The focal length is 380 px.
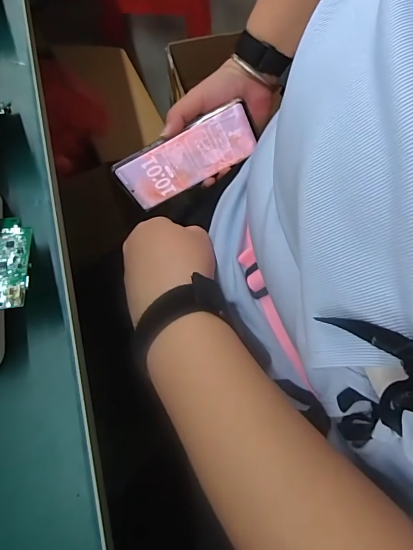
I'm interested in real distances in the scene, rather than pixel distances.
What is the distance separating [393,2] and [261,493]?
0.743ft

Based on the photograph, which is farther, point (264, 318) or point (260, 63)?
point (260, 63)

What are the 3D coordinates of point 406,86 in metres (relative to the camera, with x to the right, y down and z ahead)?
(0.087, -0.082, 0.156)

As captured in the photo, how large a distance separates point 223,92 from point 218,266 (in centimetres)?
20.0

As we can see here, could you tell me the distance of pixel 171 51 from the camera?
78.8 centimetres

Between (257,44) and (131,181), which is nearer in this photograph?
(257,44)

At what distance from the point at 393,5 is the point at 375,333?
13.8cm

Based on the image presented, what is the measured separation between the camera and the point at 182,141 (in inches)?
15.38

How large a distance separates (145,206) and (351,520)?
354 mm

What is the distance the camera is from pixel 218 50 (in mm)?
803

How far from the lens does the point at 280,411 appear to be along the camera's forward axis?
21.7 centimetres

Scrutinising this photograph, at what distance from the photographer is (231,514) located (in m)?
0.205

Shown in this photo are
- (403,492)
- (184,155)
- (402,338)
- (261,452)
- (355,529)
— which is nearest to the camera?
(402,338)

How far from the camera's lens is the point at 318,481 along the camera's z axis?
0.625 feet

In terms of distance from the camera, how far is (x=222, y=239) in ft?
1.032

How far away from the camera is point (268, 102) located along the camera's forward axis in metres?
0.388

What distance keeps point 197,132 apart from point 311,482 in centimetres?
32.4

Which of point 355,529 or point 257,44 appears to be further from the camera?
point 257,44

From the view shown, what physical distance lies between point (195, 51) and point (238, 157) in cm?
52.4

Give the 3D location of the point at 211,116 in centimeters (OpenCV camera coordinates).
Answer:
(0.5, -16.8, 37.9)

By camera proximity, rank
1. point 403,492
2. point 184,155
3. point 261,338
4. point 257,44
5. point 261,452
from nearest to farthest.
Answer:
point 261,452 → point 403,492 → point 261,338 → point 257,44 → point 184,155

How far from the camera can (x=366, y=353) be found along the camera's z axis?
0.163 metres

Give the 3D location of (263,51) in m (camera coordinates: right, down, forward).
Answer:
(0.057, -0.225, 0.354)
